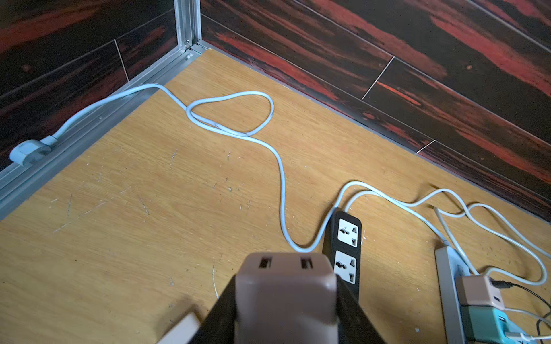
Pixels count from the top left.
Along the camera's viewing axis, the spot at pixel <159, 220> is 260 mm out.
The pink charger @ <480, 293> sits 285 mm from the camera.
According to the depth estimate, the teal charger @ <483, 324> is 266 mm from the camera.
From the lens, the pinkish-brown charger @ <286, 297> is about 72 mm away.
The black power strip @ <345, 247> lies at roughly 291 mm from the camera.
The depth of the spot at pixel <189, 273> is 242 mm.
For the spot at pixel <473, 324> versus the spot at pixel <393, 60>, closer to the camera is the spot at pixel <473, 324>.
